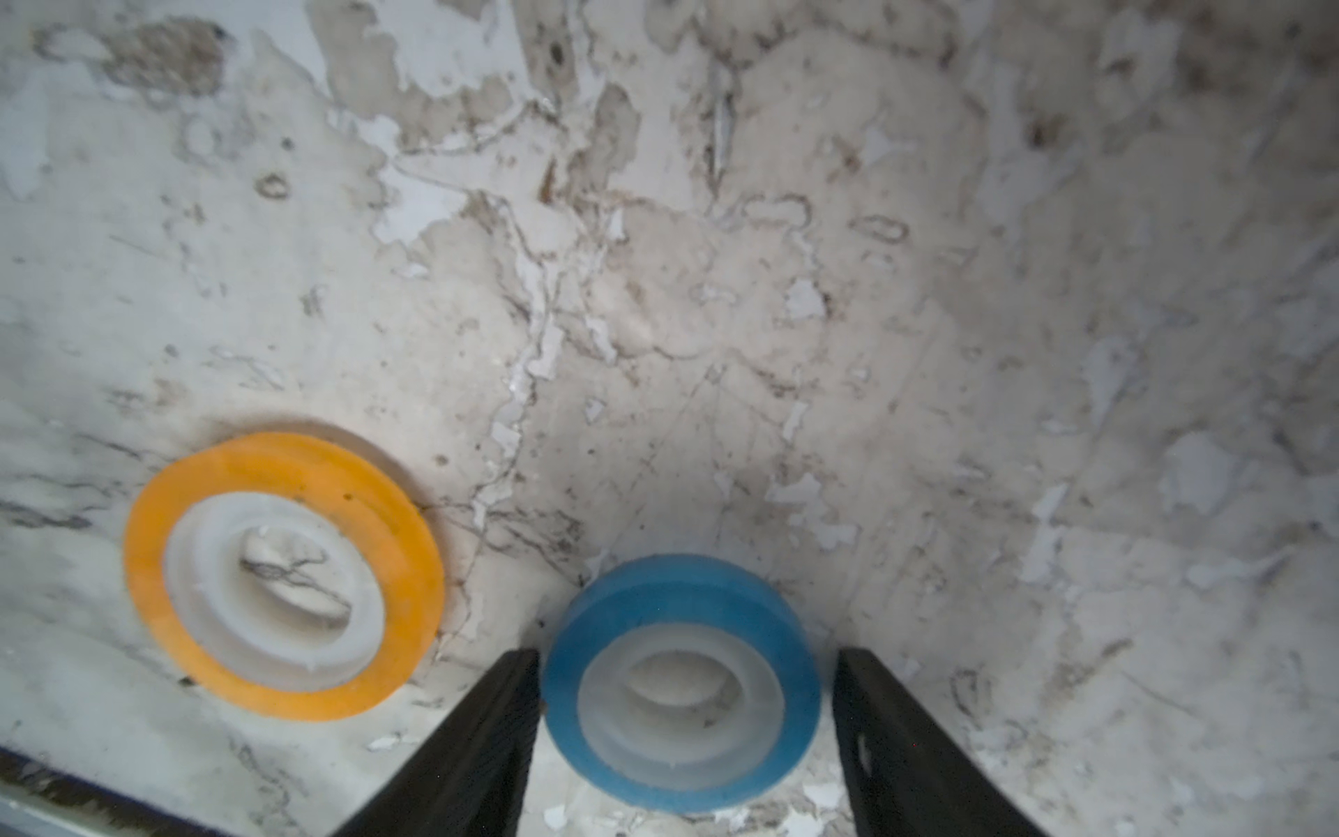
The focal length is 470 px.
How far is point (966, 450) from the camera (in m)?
0.083
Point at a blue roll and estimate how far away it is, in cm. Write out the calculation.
Position in the image: (681, 757)
Opposite edges: (557, 636), (812, 735)
Size in the image = sqrt((812 - 557)**2 + (735 - 636)**2) = 274 px
True size ~ 5.3 cm
Depth = focal length * true size / size in the image = 470 * 5.3 / 274 = 9.1 cm
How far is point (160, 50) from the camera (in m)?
0.067
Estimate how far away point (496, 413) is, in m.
0.082
